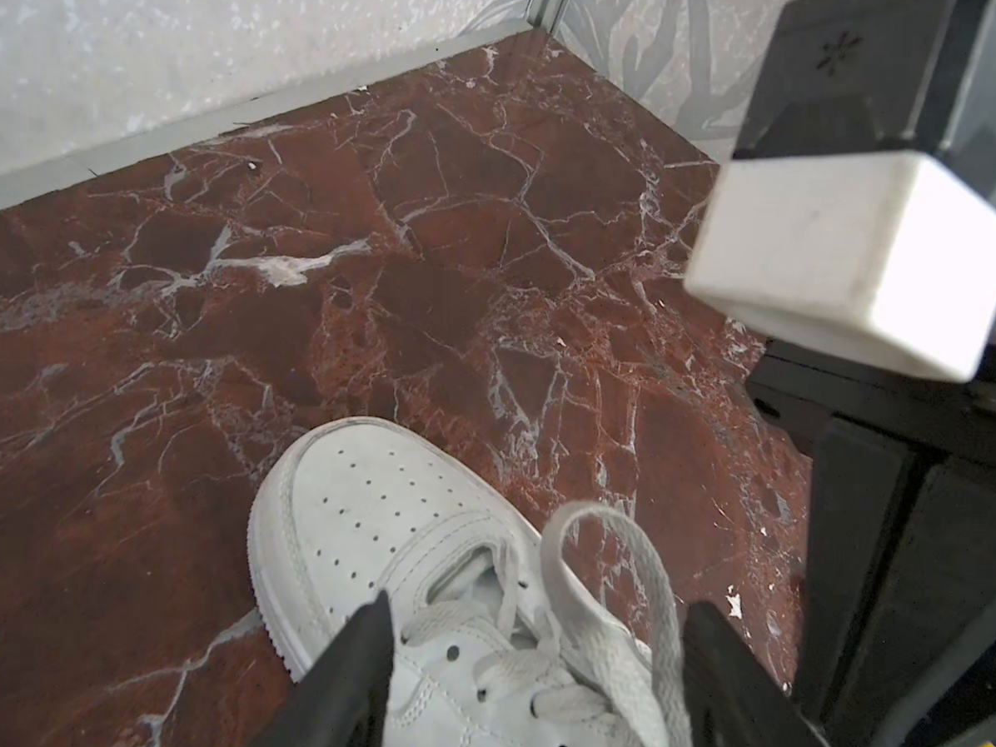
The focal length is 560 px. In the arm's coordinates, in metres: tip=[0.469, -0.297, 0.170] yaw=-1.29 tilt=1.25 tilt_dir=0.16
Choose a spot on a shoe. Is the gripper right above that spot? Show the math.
Shoe: pixel (399, 510)
Going straight down, the gripper lands at: (419, 735)
Error right in the image ≈ -0.015 m
Error up in the image ≈ 0.060 m
Image right, in the arm's axes = (cos(yaw), sin(yaw)) = (cos(-1.29), sin(-1.29)) = (0.277, -0.961)
Image up, in the arm's axes = (-sin(yaw), cos(yaw)) = (0.961, 0.277)
Move = error right × image right + error up × image up = -0.015 × (0.277, -0.961) + 0.060 × (0.961, 0.277) = (0.054, 0.031) m
Target = tip + move = (0.469, -0.297) + (0.054, 0.031) = (0.523, -0.266) m
Distance to move = √(0.054² + 0.031²) = 0.062 m
Lined up (within 0.02 m)? 0.062 ≥ 0.02, so no
